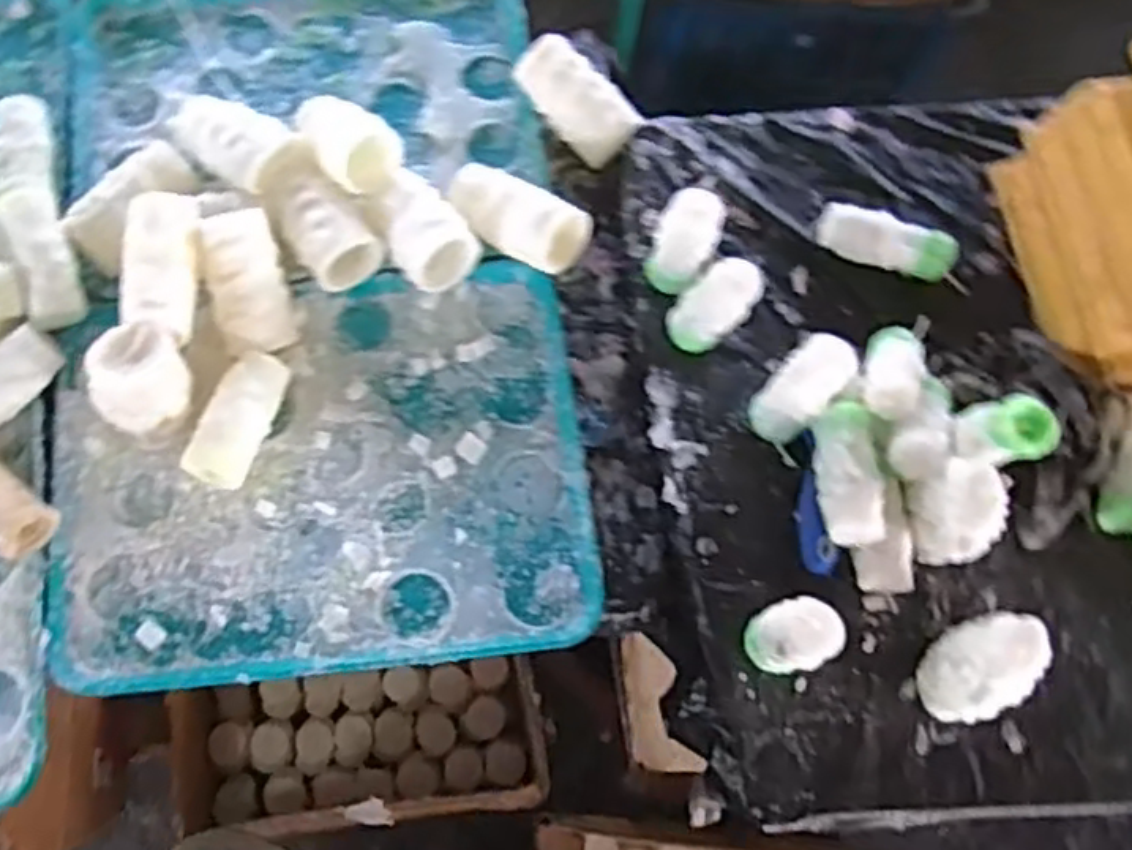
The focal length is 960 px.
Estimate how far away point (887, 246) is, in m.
0.802
